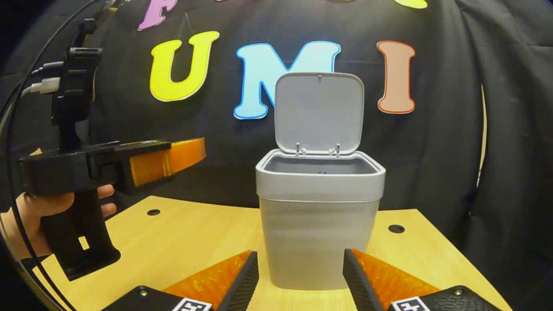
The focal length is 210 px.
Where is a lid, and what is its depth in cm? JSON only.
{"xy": [317, 96], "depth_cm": 42.8}
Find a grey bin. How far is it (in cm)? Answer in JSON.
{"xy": [320, 179], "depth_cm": 26.4}
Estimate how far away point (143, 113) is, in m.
0.638
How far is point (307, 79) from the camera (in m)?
0.414
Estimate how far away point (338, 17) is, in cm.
57.2
